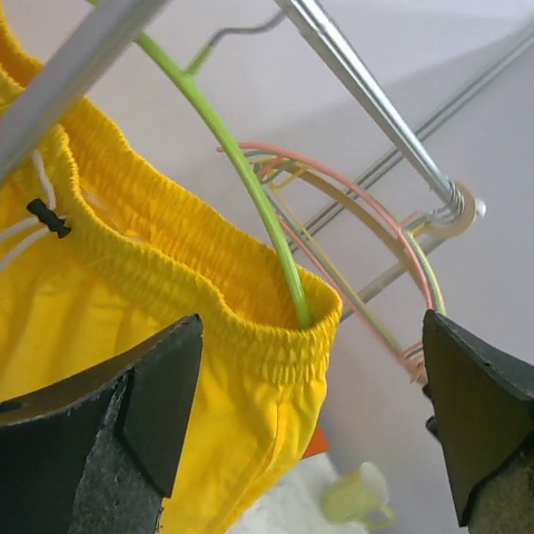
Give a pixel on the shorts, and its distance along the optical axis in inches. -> (x=100, y=323), 10.3 inches
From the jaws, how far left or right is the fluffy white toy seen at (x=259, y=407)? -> I can't see the fluffy white toy here.
